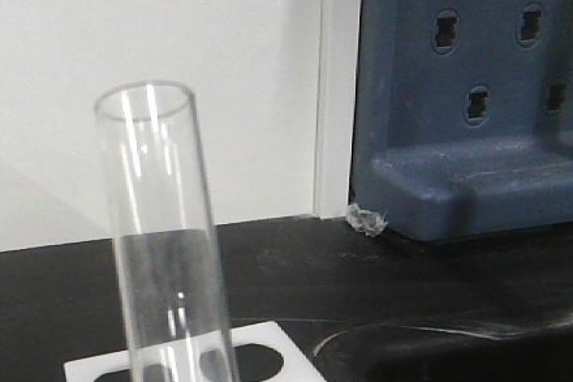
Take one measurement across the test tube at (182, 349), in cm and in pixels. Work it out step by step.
Physical span ≈ 1.7 cm
Opposite edges: (130, 357), (229, 342)
Apparent span = √((229 − 130)² + (357 − 342)²) = 100 px
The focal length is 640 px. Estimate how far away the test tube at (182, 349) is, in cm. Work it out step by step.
Distance from the camera = focal length × physical span / apparent span = 640 × 1.7 / 100 = 10.9 cm
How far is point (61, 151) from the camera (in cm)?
48.5
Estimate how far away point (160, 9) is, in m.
0.46
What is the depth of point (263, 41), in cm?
48.0
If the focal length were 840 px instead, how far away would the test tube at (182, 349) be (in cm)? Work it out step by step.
Distance from the camera = focal length × physical span / apparent span = 840 × 1.7 / 100 = 14.3 cm
